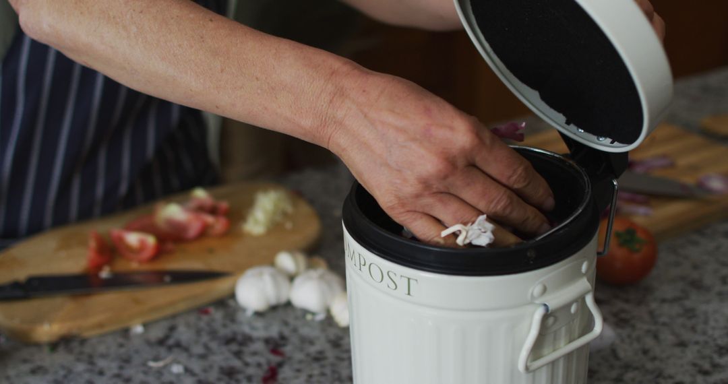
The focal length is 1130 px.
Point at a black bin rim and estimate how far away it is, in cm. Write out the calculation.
Location: (478, 257)
Edge pixels: (357, 242), (598, 227)
Size in the image = sqrt((598 - 357)^2 + (242 - 227)^2) = 241 px
Real size ≈ 17.3 cm
Distance from the camera = focal length * real size / size in the image = 1130 * 17.3 / 241 = 81.1 cm
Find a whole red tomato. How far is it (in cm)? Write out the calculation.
Location: (626, 252)
Edge pixels: (619, 284), (633, 221)
Size in the image = sqrt((633 - 619)^2 + (284 - 221)^2) = 65 px
Real size ≈ 6.3 cm
Distance from the camera = focal length * real size / size in the image = 1130 * 6.3 / 65 = 109.5 cm
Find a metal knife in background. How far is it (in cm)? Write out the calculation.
Location: (658, 185)
Edge pixels: (618, 180), (710, 193)
Size in the image = sqrt((710 - 618)^2 + (193 - 180)^2) = 93 px
Real size ≈ 10.1 cm
Distance from the camera = focal length * real size / size in the image = 1130 * 10.1 / 93 = 122.7 cm
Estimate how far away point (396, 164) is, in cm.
83.2
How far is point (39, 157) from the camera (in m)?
1.259
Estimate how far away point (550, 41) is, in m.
0.860
